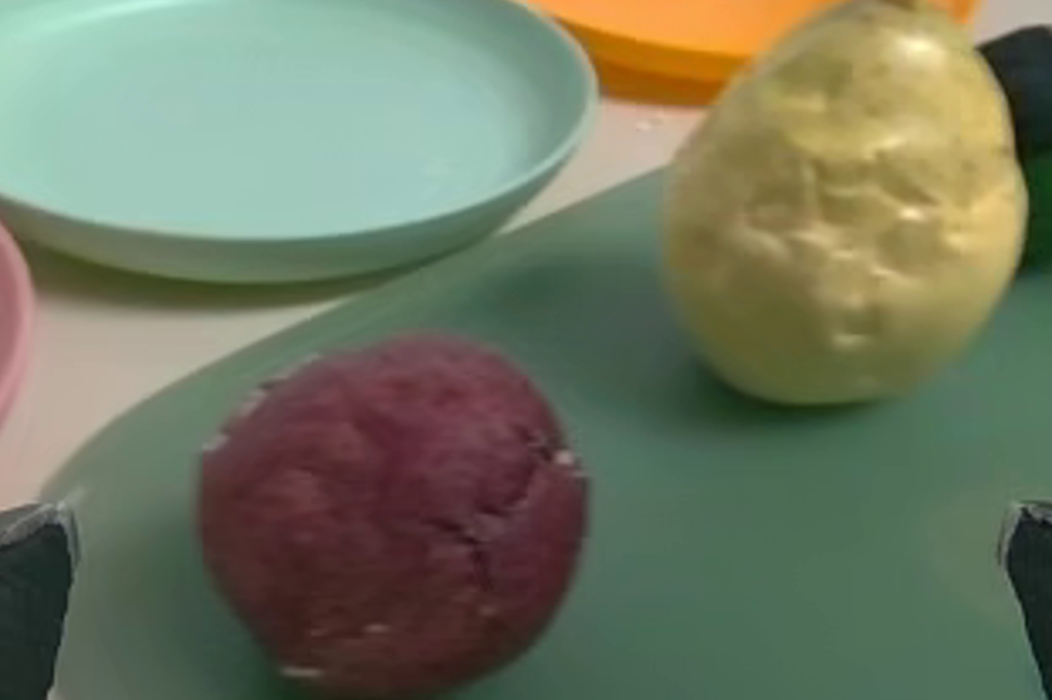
| viewer distance to the pale yellow speckled toy pear | 252 mm |
| breadth of the pale yellow speckled toy pear | 74 mm |
